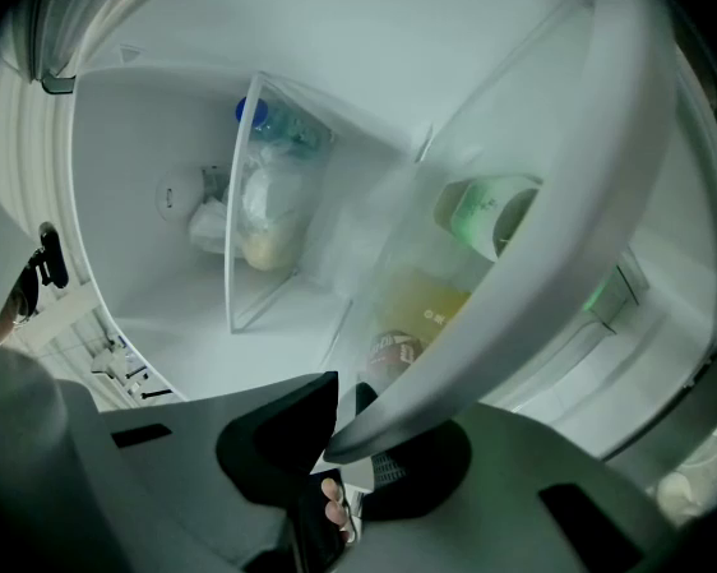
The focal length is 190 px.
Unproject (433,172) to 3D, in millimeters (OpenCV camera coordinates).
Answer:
(153, -227, 342)

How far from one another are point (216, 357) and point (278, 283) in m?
0.253

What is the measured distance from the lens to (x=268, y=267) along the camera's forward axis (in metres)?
0.395

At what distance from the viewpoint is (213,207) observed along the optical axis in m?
0.311

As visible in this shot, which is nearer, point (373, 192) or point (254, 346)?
point (254, 346)

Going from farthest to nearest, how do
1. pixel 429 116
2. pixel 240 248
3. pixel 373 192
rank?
pixel 373 192
pixel 240 248
pixel 429 116

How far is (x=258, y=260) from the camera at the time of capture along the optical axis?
36.8cm

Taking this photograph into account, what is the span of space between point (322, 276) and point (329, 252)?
0.082 meters

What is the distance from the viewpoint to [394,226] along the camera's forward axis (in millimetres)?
445

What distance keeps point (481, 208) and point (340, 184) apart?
13.97 inches

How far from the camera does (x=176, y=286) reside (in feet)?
1.123

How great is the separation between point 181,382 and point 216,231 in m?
0.287

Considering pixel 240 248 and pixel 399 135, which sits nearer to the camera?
pixel 399 135

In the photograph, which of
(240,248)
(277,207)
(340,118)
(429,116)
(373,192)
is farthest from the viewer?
(373,192)

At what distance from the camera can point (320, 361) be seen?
0.369 m

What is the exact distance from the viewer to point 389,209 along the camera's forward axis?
16.98 inches

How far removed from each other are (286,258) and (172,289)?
28.2 centimetres

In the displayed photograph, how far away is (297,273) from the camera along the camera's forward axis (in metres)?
0.561

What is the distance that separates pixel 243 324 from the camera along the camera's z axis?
1.167 ft

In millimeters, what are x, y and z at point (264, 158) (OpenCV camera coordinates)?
(-140, -191, 238)

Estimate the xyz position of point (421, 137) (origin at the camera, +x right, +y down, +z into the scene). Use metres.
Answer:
(0.085, -0.195, 0.209)

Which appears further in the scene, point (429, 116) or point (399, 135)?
point (399, 135)

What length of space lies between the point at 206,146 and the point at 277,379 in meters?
0.481
